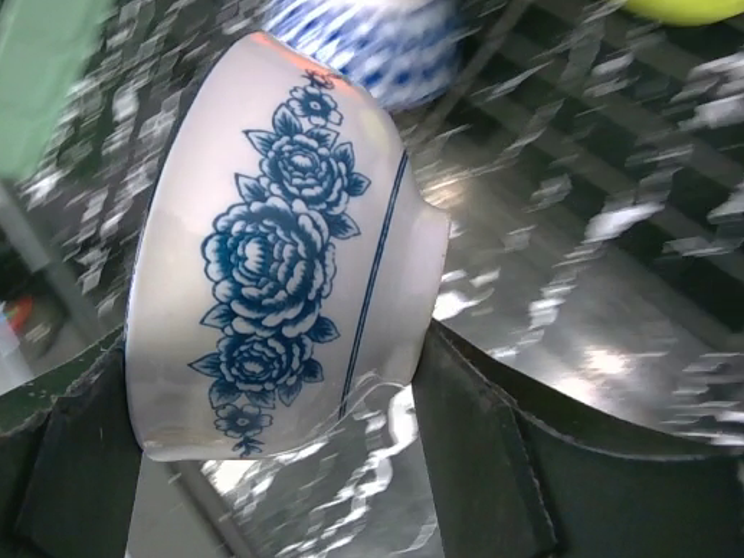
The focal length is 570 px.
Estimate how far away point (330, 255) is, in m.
0.107
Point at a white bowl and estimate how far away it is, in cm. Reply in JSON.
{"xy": [287, 276], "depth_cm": 10.3}
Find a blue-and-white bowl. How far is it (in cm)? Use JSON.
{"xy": [363, 10], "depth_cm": 28.1}
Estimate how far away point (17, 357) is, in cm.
65.7
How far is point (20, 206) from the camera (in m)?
0.658
